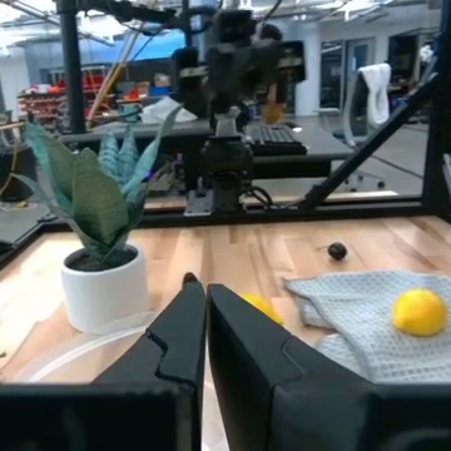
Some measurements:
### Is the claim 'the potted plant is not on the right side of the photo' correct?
yes

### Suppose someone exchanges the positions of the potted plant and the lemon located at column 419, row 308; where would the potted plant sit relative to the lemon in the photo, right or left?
right

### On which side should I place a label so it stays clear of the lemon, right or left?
left

